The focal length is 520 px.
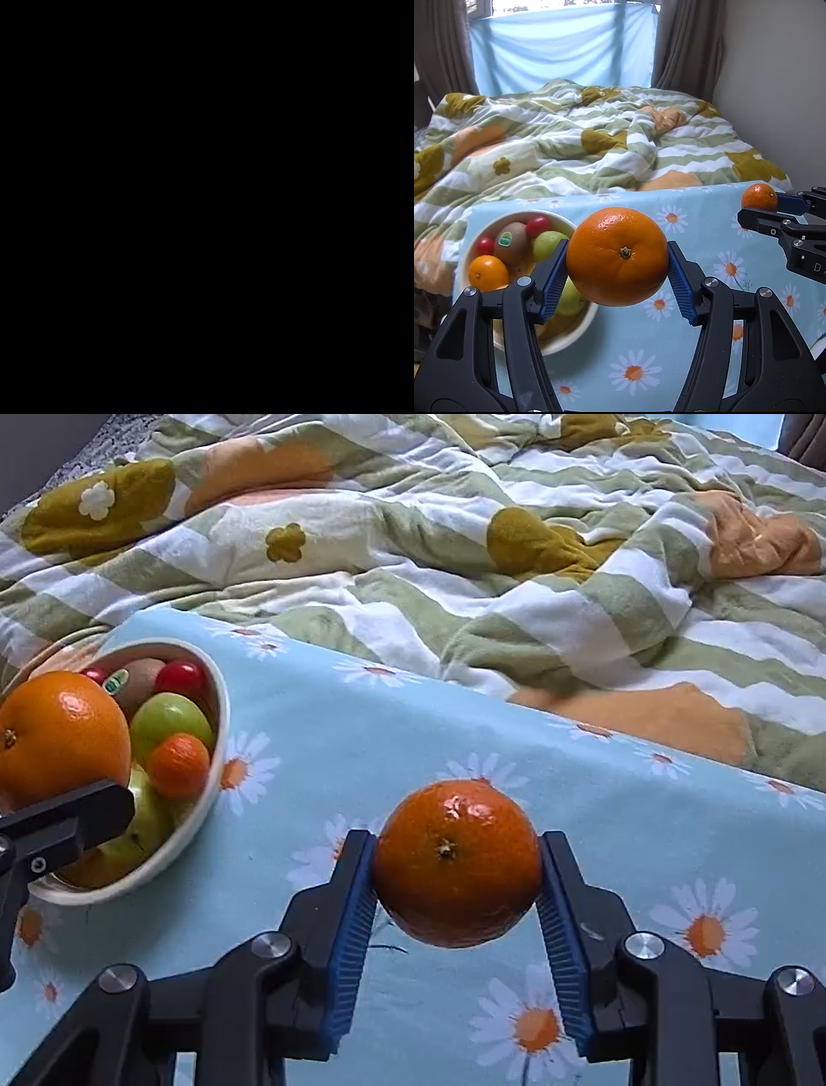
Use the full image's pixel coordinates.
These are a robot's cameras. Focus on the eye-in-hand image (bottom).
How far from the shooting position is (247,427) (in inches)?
32.28

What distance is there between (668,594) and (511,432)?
515 mm

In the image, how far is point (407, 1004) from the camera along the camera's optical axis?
230 mm

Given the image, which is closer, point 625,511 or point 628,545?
point 628,545

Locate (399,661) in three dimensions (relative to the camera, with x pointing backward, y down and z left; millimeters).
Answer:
(-556, -95, 15)

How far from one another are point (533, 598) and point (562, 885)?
0.46m

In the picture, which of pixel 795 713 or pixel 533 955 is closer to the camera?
pixel 533 955

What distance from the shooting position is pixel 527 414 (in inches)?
33.02

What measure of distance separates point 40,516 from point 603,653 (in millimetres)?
989

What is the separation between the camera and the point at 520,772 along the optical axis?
0.29 meters

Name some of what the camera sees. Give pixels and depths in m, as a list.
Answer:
- smaller mandarin (457, 873): 0.098 m

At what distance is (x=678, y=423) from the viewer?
0.81m

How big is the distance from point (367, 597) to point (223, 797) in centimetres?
39.4

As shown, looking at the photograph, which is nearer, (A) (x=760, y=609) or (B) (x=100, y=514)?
(A) (x=760, y=609)

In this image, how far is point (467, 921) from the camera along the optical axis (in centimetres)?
9.9

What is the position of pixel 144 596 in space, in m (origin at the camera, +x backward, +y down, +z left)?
(-0.731, -0.238, 0.435)

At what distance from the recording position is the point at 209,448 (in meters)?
0.75

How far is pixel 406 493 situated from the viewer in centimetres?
75.2
